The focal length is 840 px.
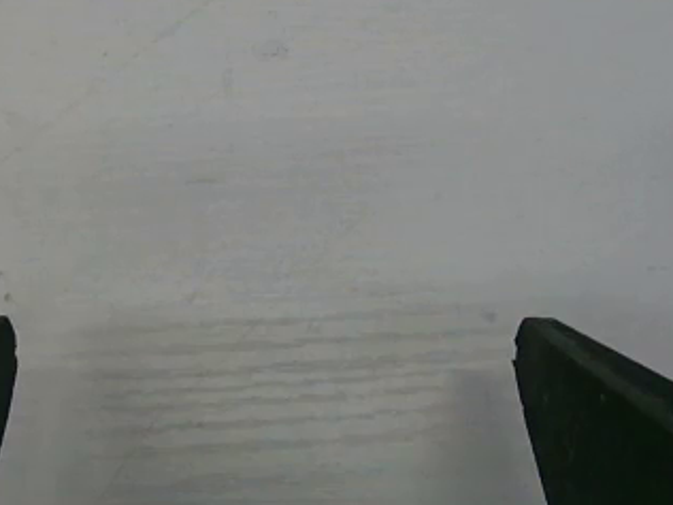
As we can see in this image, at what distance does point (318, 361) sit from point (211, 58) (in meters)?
0.07

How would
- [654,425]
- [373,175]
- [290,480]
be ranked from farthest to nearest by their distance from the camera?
[373,175] → [290,480] → [654,425]

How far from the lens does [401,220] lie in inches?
7.29

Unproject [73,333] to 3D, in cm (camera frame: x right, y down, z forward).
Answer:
(-5.5, 1.7, 17.2)

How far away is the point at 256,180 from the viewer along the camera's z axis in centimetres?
18.5

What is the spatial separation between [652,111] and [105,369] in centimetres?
13.6

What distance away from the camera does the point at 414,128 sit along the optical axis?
0.19 metres

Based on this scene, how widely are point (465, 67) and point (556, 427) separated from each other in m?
0.10

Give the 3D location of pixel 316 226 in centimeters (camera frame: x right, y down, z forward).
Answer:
(-0.5, -0.6, 18.3)

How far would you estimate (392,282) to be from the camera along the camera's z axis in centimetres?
18.1

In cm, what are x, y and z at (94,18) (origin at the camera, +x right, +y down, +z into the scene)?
(-5.8, -5.6, 19.3)

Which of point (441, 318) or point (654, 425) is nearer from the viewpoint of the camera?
point (654, 425)

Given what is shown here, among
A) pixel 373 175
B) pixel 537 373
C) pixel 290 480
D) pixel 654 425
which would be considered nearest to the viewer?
pixel 654 425

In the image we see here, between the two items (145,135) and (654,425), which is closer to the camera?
(654,425)

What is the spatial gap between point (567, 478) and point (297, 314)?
0.07 meters

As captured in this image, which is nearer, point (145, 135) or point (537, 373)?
point (537, 373)

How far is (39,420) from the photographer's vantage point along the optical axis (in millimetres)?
166

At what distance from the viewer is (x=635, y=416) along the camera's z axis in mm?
105

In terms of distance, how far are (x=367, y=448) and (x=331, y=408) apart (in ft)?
0.04

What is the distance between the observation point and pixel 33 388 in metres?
0.17

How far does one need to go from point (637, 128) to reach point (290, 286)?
0.289ft

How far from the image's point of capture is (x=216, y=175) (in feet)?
0.60

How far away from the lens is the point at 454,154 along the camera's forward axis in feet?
0.63
